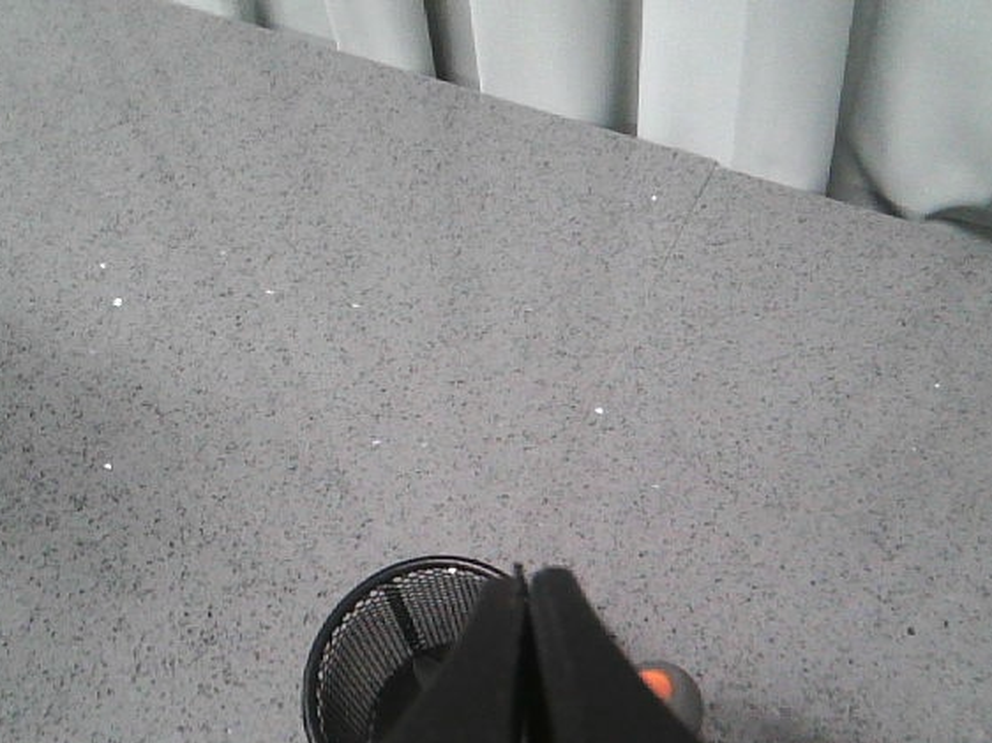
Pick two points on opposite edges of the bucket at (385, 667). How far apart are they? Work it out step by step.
Physical span ≈ 7.6 cm
Edge pixels: (307, 738), (450, 556)
Span in pixels = sqrt((450 - 307)^2 + (738 - 556)^2) = 231 px
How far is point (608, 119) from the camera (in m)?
0.597
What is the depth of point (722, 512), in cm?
43.1
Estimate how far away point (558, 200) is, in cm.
55.0
